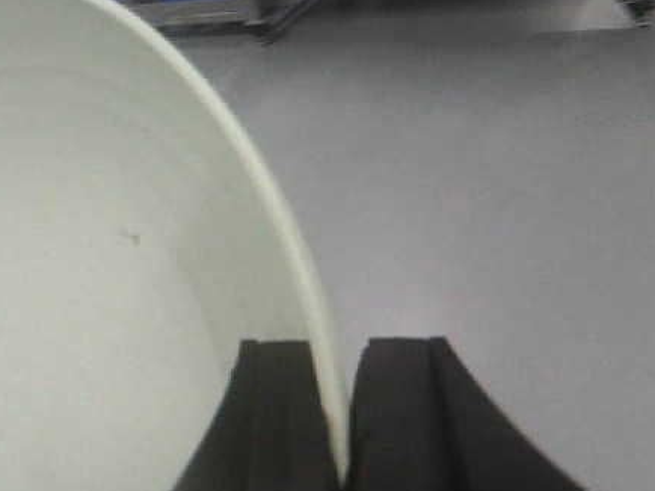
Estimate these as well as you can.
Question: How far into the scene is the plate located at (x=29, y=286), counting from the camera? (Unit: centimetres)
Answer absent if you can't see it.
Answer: 16.5 centimetres

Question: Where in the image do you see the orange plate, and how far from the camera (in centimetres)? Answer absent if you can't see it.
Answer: absent

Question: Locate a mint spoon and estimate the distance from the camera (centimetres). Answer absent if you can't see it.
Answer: absent

